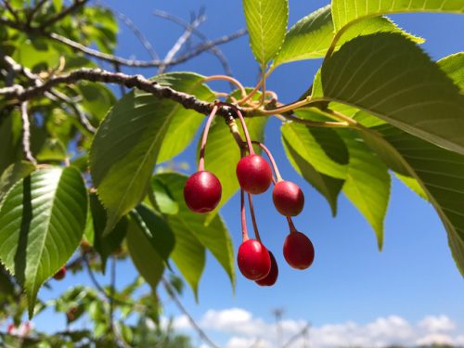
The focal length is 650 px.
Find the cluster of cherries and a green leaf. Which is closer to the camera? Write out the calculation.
Cluster of cherries: at (252, 186), depth ≈ 16.1 cm
Green leaf: at (138, 143), depth ≈ 20.4 cm
Depths: 16.1 < 20.4
Closer: cluster of cherries
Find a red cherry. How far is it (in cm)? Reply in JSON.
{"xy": [202, 192], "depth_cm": 16.0}
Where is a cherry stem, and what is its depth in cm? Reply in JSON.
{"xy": [206, 137], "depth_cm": 19.2}
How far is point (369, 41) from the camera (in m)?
0.157
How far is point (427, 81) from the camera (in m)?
0.147
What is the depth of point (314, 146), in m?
0.221
